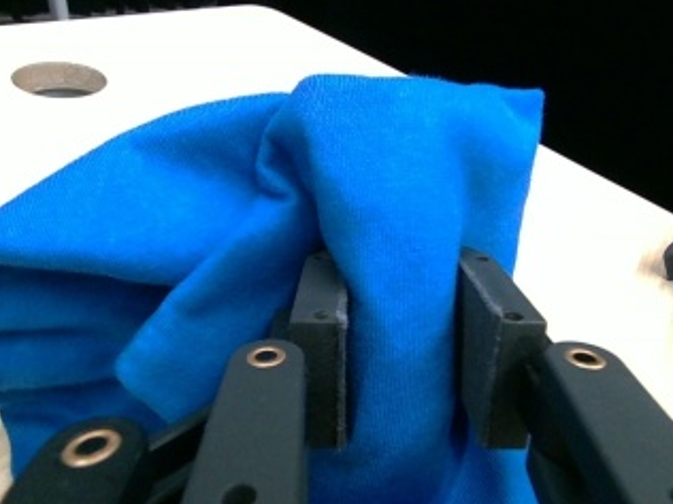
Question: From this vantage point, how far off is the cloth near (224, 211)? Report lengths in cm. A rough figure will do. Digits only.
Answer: 10

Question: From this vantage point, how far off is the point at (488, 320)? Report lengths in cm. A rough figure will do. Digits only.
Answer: 8

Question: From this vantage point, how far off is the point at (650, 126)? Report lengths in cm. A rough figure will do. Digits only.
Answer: 97

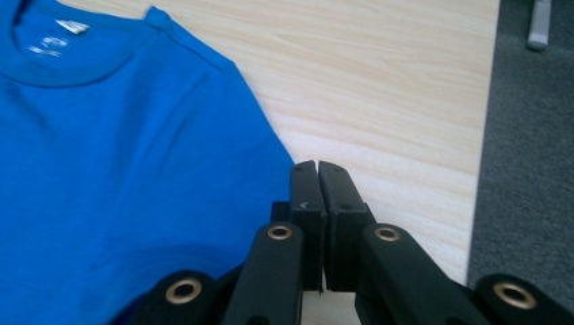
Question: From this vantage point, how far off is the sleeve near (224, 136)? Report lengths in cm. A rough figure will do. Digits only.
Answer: 15

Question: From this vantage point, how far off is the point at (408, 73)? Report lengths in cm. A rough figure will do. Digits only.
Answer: 17

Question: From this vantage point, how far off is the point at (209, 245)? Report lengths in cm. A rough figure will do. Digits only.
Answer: 12

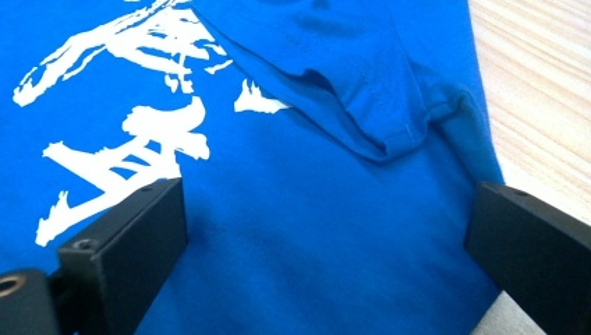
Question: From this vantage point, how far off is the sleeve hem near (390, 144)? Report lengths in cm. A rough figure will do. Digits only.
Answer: 10

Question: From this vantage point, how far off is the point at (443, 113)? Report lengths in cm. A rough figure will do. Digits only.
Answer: 10

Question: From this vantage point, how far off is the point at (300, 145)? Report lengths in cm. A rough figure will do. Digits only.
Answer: 10

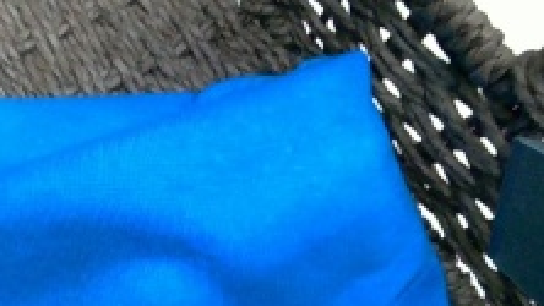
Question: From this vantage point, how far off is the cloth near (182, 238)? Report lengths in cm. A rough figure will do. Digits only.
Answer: 12

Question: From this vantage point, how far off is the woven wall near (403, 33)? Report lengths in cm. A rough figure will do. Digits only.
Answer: 13

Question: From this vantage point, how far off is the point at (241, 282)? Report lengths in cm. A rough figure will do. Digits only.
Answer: 12

